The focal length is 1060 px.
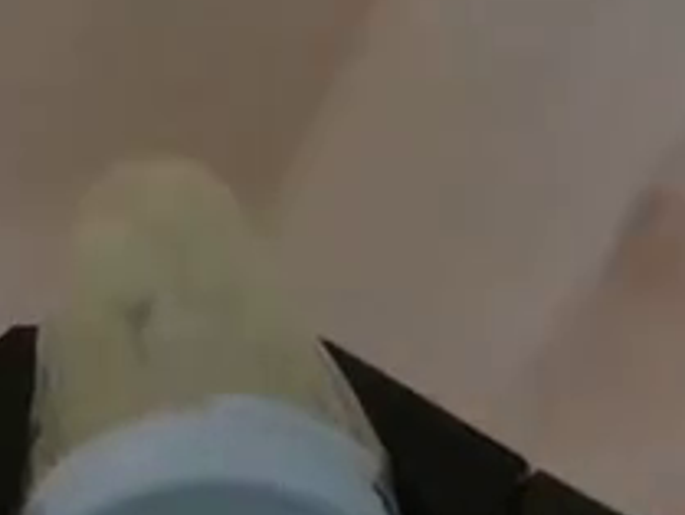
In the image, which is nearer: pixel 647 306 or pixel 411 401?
pixel 411 401

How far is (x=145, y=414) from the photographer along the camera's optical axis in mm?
76

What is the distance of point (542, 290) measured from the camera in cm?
16.1

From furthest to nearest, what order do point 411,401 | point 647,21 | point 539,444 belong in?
point 539,444
point 647,21
point 411,401

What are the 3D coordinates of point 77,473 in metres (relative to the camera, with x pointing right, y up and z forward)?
(-0.018, -0.015, 0.072)

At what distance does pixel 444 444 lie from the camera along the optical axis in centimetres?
8.4

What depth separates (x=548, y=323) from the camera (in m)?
0.163

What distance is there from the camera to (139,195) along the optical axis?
137 mm

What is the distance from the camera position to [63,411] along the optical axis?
0.078m

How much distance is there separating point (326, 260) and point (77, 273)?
34 millimetres

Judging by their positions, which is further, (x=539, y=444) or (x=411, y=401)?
(x=539, y=444)

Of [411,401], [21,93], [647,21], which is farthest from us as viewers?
[647,21]

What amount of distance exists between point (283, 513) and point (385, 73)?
8.1 cm

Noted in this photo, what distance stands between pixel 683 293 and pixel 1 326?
97mm

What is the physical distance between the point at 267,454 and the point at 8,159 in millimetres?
73

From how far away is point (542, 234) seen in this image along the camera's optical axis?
15.8cm

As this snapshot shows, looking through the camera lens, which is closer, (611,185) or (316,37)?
(316,37)

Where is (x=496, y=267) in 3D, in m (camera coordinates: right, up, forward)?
(0.020, -0.001, 0.157)

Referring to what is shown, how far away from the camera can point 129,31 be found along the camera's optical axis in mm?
129

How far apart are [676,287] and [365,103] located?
0.056 m

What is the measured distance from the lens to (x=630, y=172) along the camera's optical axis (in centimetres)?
15.8

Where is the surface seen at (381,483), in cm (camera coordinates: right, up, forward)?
(0.2, -1.5, 7.4)
